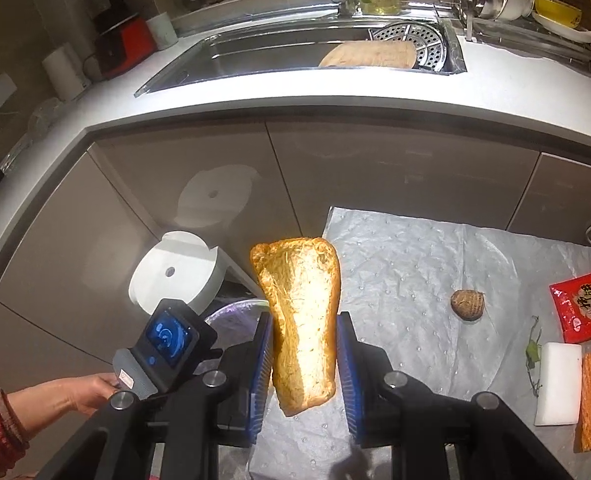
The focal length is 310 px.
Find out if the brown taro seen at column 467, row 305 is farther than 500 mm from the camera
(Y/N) N
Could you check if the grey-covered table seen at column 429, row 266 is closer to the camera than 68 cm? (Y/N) Y
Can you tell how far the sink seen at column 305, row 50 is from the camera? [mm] Maybe 773 mm.
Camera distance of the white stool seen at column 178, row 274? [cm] Roughly 82.3 cm.
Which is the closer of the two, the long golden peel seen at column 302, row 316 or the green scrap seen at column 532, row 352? The long golden peel is in front.
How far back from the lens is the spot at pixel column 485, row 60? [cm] About 40.6 cm from the camera.
